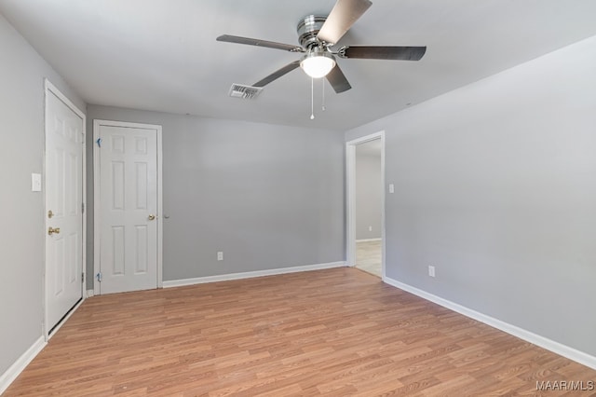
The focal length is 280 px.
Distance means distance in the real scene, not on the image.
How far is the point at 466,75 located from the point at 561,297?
2005 millimetres

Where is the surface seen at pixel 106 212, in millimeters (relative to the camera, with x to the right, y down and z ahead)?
(-2340, 165, 3443)

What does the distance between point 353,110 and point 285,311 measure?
2.55m

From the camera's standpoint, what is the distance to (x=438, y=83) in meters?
2.78

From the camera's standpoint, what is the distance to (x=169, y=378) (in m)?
1.85

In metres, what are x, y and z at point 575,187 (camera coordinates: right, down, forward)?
(2.06, -0.08, 2.10)

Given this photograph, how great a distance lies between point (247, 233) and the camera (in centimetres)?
416

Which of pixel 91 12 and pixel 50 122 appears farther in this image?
pixel 50 122

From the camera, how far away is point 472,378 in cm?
186

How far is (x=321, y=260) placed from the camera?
15.2ft

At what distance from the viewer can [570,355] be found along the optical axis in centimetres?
209

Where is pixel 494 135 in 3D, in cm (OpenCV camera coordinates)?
(182, -58, 260)

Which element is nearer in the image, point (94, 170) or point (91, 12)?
point (91, 12)

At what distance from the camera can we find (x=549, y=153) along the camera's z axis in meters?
2.24

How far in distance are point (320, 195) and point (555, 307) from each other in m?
3.08

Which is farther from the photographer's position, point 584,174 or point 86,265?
point 86,265

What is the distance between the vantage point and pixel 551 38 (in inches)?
79.0

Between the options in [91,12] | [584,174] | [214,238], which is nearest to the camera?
[91,12]

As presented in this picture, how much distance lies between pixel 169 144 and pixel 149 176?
49cm

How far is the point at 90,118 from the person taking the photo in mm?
3379

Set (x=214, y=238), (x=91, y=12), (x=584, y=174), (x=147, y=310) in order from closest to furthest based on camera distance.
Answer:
(x=91, y=12)
(x=584, y=174)
(x=147, y=310)
(x=214, y=238)

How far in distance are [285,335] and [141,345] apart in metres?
1.17

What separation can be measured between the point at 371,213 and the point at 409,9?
6181mm
